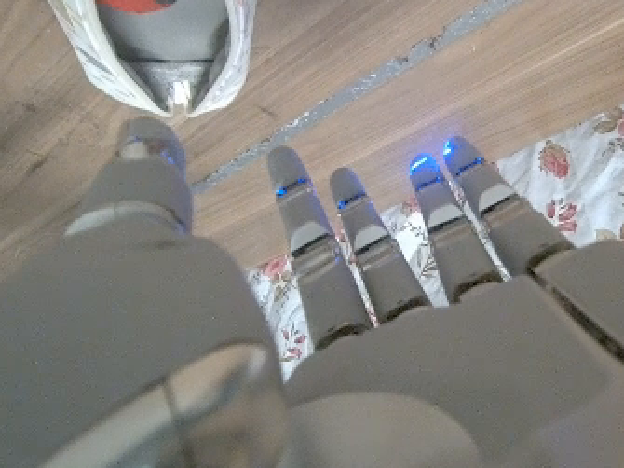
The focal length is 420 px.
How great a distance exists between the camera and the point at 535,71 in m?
0.328

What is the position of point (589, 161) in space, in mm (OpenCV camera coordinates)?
(311, -75, 412)

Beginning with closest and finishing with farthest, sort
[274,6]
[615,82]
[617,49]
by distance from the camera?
[274,6] → [617,49] → [615,82]

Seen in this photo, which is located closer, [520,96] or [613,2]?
[613,2]

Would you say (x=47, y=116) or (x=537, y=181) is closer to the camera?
(x=47, y=116)

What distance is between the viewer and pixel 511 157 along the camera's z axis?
48.0 centimetres

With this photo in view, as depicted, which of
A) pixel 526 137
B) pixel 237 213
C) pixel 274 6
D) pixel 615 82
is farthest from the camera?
pixel 237 213

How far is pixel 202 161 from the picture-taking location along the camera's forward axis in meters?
0.393

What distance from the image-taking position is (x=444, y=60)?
30.2cm

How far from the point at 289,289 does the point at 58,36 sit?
49.6 cm

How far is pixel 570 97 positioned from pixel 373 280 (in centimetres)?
38.3

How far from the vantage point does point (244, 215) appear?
522mm

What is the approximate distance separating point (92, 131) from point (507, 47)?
312 millimetres

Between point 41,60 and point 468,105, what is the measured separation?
0.309m

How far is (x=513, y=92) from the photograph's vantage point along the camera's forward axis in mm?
352

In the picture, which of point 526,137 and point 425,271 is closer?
point 526,137

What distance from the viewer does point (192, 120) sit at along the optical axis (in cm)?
33.5

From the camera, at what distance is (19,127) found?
0.321m

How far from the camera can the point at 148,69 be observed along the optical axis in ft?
0.814

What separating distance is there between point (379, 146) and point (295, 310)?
34.9 centimetres

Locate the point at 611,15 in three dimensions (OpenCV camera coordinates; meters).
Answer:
(0.230, -0.155, 0.273)

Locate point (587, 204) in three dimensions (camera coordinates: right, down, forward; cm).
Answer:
(30.3, -2.9, 40.5)

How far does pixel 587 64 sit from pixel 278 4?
10.95 inches
